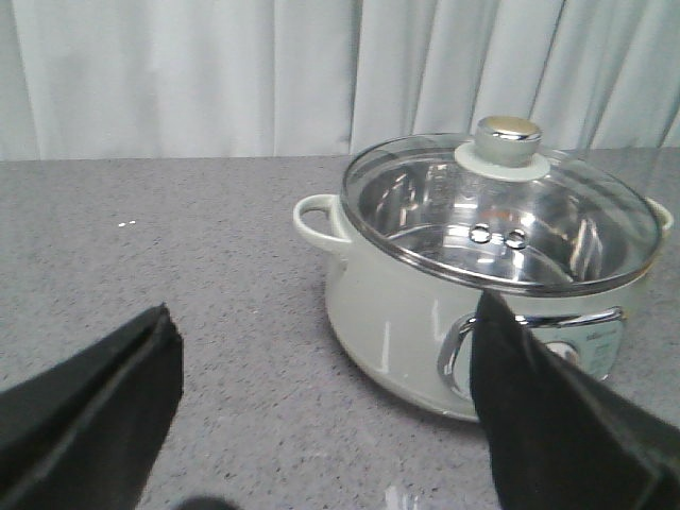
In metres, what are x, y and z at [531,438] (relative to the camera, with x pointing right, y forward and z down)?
(0.033, 0.090, 0.035)

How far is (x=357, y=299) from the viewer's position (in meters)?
0.377

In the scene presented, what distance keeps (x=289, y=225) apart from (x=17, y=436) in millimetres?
548

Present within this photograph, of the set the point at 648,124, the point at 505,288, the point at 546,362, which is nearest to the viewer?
the point at 546,362

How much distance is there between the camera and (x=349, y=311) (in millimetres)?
390

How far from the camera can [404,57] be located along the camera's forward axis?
72.7cm

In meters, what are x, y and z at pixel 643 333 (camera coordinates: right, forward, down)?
(0.280, 0.487, 0.094)

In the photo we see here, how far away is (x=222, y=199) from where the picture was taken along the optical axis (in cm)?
65.5

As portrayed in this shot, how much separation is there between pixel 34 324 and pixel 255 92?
1.330ft

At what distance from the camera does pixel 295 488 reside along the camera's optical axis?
0.339 meters

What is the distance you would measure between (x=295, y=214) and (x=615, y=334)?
0.230 meters

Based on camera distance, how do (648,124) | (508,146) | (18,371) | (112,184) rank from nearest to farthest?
(508,146) < (18,371) < (112,184) < (648,124)

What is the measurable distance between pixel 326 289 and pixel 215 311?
11.4cm

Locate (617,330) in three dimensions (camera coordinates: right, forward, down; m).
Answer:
(0.176, 0.334, 0.063)

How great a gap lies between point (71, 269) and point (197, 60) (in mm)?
318

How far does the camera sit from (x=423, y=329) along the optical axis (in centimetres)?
34.0

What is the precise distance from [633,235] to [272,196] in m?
0.420

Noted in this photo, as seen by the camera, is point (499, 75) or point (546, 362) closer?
point (546, 362)

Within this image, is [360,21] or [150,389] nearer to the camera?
[150,389]

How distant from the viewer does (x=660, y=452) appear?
0.216ft

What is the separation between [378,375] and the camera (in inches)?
15.00

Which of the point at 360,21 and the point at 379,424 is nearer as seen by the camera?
the point at 379,424

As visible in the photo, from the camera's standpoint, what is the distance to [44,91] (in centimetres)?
66.4
